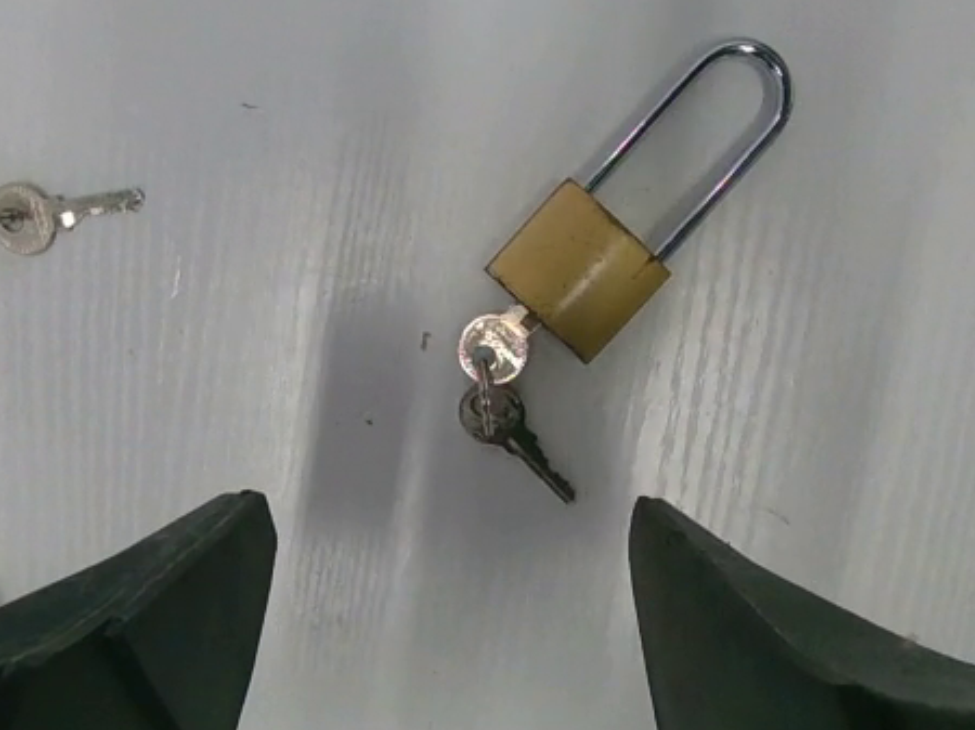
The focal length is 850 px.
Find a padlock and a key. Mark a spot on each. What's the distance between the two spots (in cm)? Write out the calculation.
Padlock: at (581, 274), depth ≈ 17.3 cm
Key: at (37, 215), depth ≈ 18.4 cm
Difference across the image ≈ 11.8 cm
Depth difference = 18.4 - 17.3 = 1.1 cm
Straight-line distance = sqrt(difference across the image^2 + depth difference^2) = sqrt(11.8^2 + 1.1^2) = 11.9 cm
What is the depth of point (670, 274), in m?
0.175
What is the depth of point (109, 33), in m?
0.178
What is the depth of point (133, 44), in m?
0.178
